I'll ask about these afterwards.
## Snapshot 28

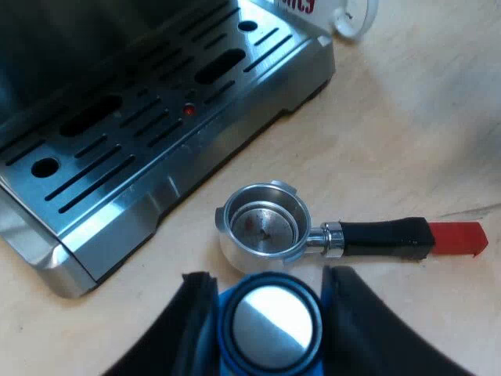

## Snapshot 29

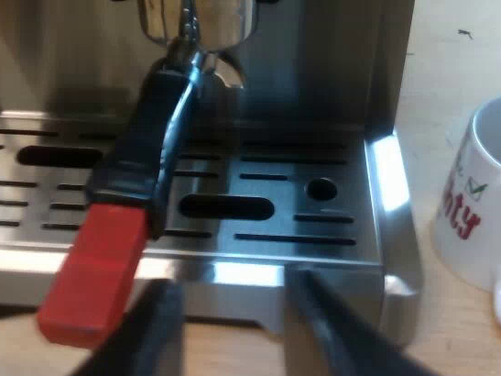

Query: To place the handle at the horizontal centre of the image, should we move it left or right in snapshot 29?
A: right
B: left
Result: A
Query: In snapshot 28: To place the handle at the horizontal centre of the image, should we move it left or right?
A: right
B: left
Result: B
